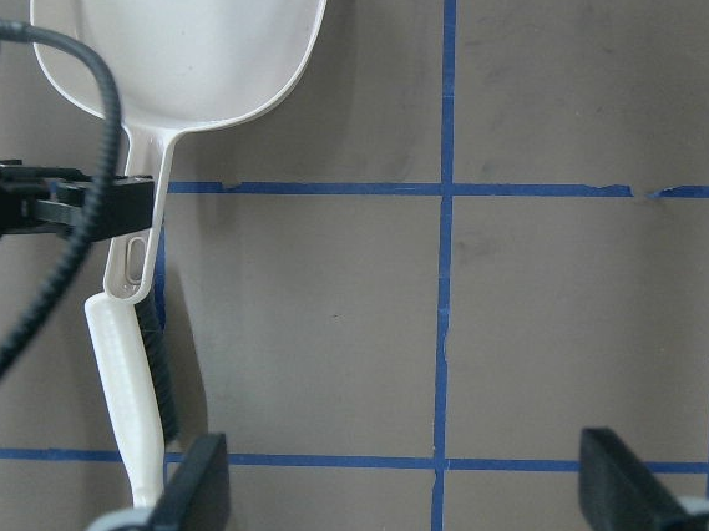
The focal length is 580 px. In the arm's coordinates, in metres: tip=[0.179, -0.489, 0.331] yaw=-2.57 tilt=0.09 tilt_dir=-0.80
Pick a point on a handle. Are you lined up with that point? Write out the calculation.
Handle: at (121, 358)
Going straight down, the gripper lands at: (382, 297)
Gap right in the image ≈ -0.204 m
Gap up in the image ≈ -0.036 m
Image right, in the arm's axes = (cos(yaw), sin(yaw)) = (cos(-2.57), sin(-2.57)) = (-0.841, -0.541)
Image up, in the arm's axes = (-sin(yaw), cos(yaw)) = (0.541, -0.841)
Move = gap right * image right + gap up * image up = -0.204 * (-0.841, -0.541) + (-0.036) * (0.541, -0.841) = (0.152, 0.141) m
Goal = tip + move = (0.179, -0.489) + (0.152, 0.141) = (0.331, -0.348) m
Distance to move = sqrt(0.152^2 + 0.141^2) = 0.207 m
Lined up (within 0.02 m)? 0.207 >= 0.02, so no
